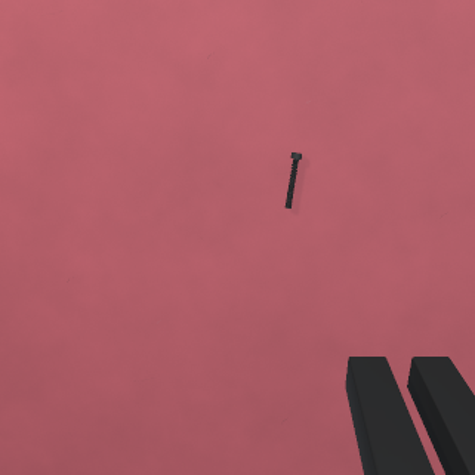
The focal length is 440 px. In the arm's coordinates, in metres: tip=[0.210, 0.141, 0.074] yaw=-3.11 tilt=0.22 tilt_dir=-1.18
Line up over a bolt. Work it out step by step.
Bolt: pixel (292, 178)
Going straight down, the gripper lands at: (328, 223)
Error right in the picture: about -0.022 m
Error up in the picture: about 0.028 m
Picture right, in the arm's axes = (cos(yaw), sin(yaw)) = (cos(-3.11), sin(-3.11)) = (-1.000, -0.032)
Picture up, in the arm's axes = (-sin(yaw), cos(yaw)) = (0.032, -1.000)
Move = error right * picture right + error up * picture up = -0.022 * (-1.000, -0.032) + 0.028 * (0.032, -1.000) = (0.023, -0.027) m
Goal = tip + move = (0.210, 0.141) + (0.023, -0.027) = (0.233, 0.114) m
Distance to move = sqrt(0.023^2 + (-0.027)^2) = 0.035 m
Already lined up (within 0.02 m)? 0.035 >= 0.02, so no
